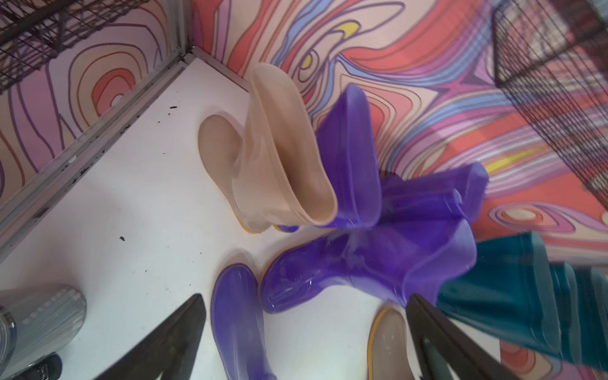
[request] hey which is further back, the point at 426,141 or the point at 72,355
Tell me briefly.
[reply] The point at 426,141 is deeper.
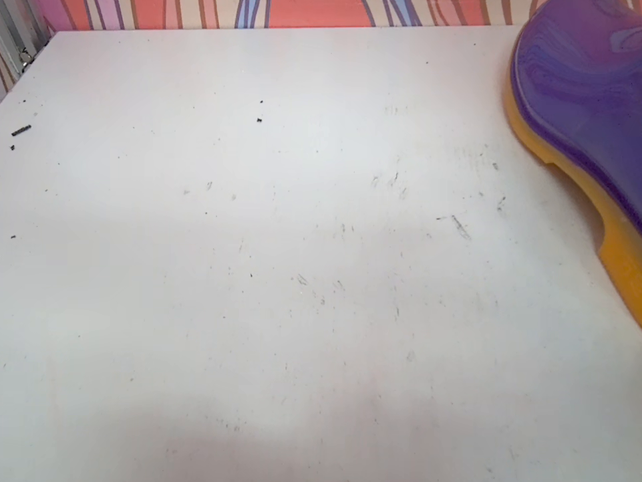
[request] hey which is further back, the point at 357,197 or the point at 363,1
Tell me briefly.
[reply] The point at 363,1 is deeper.
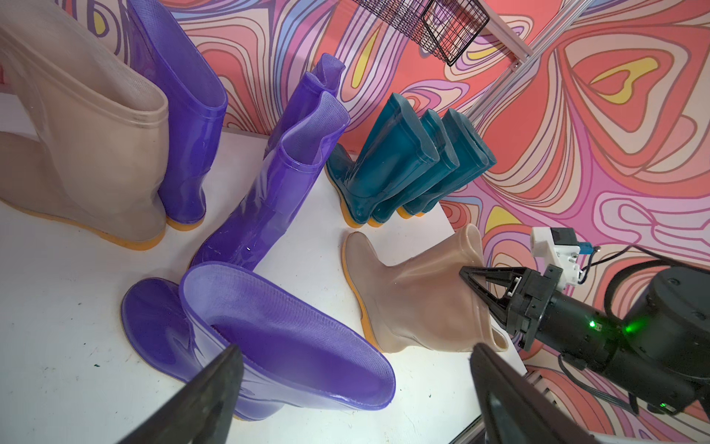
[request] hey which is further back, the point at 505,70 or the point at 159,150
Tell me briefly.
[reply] The point at 505,70 is deeper.
